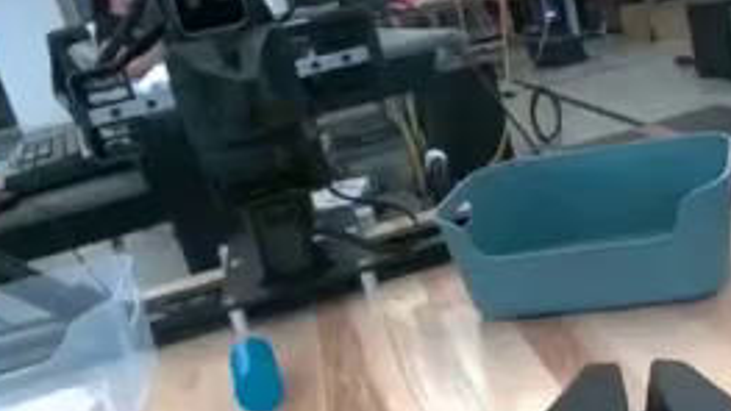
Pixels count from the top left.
**camera to pixel 640,162 distance pls
Report lengths in centimeters.**
68.7

**Tell me the distance from the viewpoint to pixel 62,209. Report lengths in centimeters.**
116.4

**What distance separates pixel 437,245 from the camera? Report lengths in centimeters.**
78.9

**State how much farther from the camera pixel 696,106 is than pixel 93,398. Report lengths in centimeters.**
334.3

**For this image, determine the depth of pixel 462,251. Report lengths in centimeters.**
62.1

**how about pixel 148,106, is it farther than 200 centimetres from the camera**
nope

**If I drew a straight line from pixel 437,245 to pixel 93,398, how long would it be? Report lengths in centimeters.**
29.8

